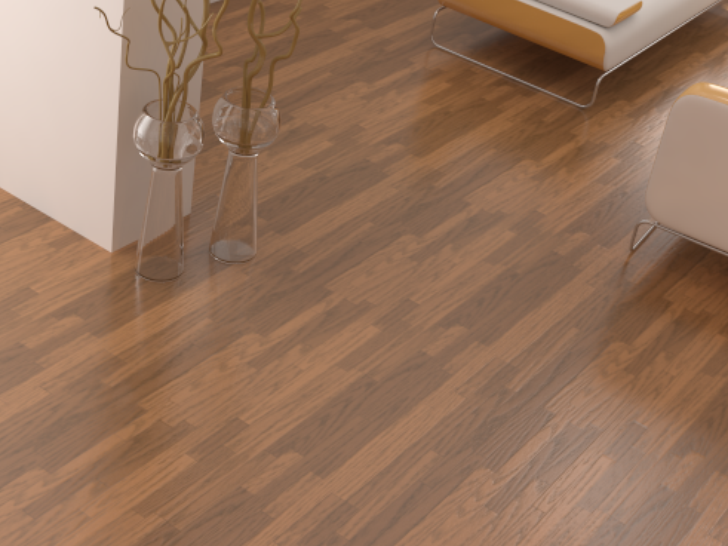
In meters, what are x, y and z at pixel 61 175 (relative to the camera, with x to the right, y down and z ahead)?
(-0.92, -0.30, 4.07)

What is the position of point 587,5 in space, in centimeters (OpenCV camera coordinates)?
(91, -108, 525)

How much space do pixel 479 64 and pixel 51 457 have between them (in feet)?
9.72

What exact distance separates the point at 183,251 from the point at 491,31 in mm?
2486

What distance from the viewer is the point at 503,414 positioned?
12.1 ft

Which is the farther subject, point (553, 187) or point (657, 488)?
point (553, 187)

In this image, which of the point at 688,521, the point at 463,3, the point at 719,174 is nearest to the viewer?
the point at 688,521

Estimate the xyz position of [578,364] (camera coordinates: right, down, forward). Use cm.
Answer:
(64, 27, 392)

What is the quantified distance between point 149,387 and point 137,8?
41.3 inches

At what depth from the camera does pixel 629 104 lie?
5.51 m

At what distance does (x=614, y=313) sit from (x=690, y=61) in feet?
7.38

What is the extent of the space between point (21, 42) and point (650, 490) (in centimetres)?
223

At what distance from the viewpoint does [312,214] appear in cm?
441

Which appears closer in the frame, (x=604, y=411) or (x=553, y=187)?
(x=604, y=411)

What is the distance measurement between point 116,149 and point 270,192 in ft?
2.48

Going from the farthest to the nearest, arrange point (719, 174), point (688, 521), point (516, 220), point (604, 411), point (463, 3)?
point (463, 3) → point (516, 220) → point (719, 174) → point (604, 411) → point (688, 521)

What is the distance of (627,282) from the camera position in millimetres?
4342

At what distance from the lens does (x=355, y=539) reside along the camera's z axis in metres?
3.21

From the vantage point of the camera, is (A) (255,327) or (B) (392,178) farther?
(B) (392,178)

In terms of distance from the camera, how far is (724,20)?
21.4ft

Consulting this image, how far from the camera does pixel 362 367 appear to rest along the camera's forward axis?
12.4 feet

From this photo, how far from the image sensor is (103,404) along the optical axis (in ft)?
11.4

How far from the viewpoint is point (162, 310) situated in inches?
152
